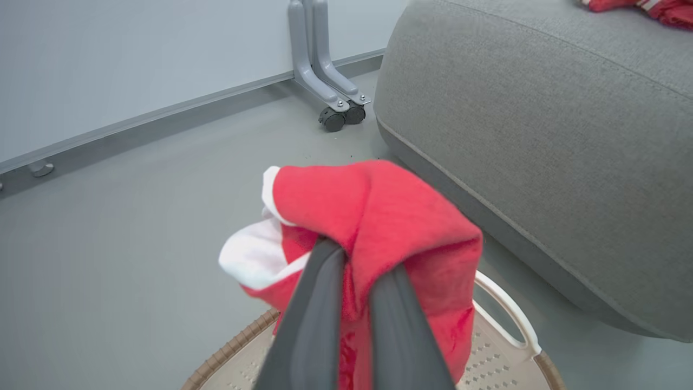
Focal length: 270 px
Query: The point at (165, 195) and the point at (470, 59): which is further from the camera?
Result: The point at (165, 195)
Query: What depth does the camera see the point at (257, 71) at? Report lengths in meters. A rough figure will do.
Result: 0.64 m
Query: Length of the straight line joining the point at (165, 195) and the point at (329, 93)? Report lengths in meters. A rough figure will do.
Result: 0.42 m
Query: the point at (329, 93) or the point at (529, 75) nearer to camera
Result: The point at (529, 75)
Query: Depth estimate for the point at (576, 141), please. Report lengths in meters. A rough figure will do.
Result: 0.27 m
